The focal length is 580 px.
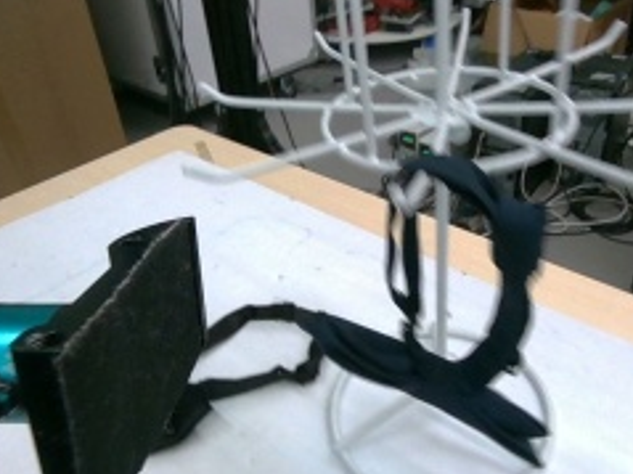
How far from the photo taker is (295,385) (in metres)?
0.383

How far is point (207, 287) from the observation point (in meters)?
0.479

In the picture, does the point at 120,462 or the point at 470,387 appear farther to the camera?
the point at 470,387

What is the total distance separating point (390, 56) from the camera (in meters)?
2.787

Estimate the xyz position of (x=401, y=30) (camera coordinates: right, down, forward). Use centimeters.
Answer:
(41.3, -100.0, 273.1)

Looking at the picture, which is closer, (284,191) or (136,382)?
(136,382)

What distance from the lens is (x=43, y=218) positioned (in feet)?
1.948

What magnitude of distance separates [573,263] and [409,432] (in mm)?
1235

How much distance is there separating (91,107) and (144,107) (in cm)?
56.4

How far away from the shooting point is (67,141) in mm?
2080

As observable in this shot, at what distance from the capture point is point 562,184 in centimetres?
172.0

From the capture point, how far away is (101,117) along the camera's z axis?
2136 millimetres

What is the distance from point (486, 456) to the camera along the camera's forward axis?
32.4 cm

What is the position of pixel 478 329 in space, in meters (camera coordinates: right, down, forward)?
(0.116, 0.066, 0.404)

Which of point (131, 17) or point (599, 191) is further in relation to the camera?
point (131, 17)

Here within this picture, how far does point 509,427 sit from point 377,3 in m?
2.808

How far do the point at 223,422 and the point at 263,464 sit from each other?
0.138 feet
